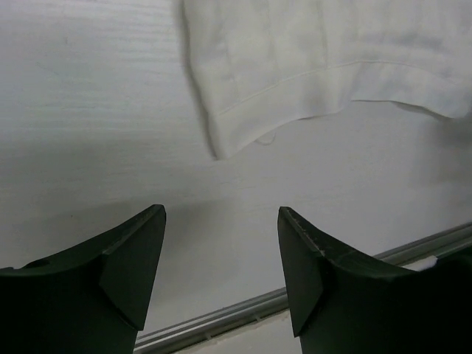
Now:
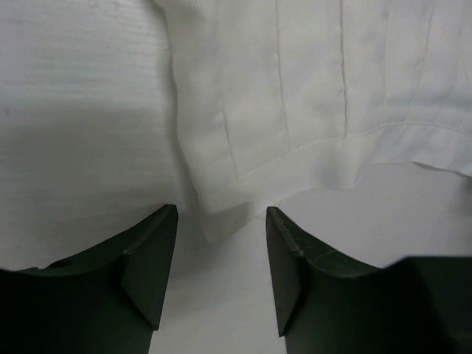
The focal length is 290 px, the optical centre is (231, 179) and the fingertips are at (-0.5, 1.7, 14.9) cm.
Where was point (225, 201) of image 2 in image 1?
[231, 120]
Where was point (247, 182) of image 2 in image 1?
[247, 104]
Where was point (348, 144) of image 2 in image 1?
[329, 74]
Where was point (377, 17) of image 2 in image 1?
out of view
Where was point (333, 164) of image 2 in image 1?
[318, 94]
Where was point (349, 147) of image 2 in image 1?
[330, 77]
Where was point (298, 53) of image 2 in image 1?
out of view
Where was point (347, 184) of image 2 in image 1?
[331, 109]
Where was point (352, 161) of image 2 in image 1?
[334, 88]
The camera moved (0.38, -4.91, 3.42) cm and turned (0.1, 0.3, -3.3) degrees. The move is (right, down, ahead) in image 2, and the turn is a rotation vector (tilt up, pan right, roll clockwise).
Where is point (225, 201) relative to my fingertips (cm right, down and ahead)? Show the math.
Match in image 1: (231, 120)
Lens distortion: small
Without the rotation = (231, 120) rotated by (-0.1, -0.3, 3.3) degrees = (233, 121)
Shift in y = 121 - 201 = -80 px
Pixels from centre = 121 - 179 = -58 px
Depth = (focal length * move down - pixels from centre * move ahead) / shift = (290 * (-4.91) - (-58) * 3.42) / (-80) = (-1423.9 - (-198.36)) / (-80) = -1225.54 / (-80) = 15.3 cm
Right of the camera = (x - centre x) * depth / focal length = (225 - 231) * 15.3 / 290 = -0.3 cm
Down from the camera = (y - centre y) * depth / focal length = (201 - 179) * 15.3 / 290 = 1.2 cm
Offset = (right, down, depth) - fingertips = (-0.3, 1.2, 15.3) - (-0.5, 1.7, 14.9) = (0.2, -0.5, 0.4) cm
Between the fingers? maybe
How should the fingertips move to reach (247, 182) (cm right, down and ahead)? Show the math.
Match in image 1: (247, 104)
Lens distortion: small
Without the rotation = (247, 104) rotated by (-0.1, -0.3, 3.3) degrees = (250, 106)
Shift in y = 106 - 182 = -76 px
Pixels from centre = 106 - 179 = -73 px
Depth = (focal length * move down - pixels from centre * move ahead) / shift = (290 * (-4.91) - (-73) * 3.42) / (-76) = (-1423.9 - (-249.66)) / (-76) = -1174.24 / (-76) = 15.5 cm
Right of the camera = (x - centre x) * depth / focal length = (247 - 231) * 15.5 / 290 = 0.9 cm
Down from the camera = (y - centre y) * depth / focal length = (182 - 179) * 15.5 / 290 = 0.2 cm
Offset = (right, down, depth) - fingertips = (0.9, 0.2, 15.5) - (-0.5, 1.7, 14.9) = (1.4, -1.5, 0.6) cm
Between the fingers? maybe
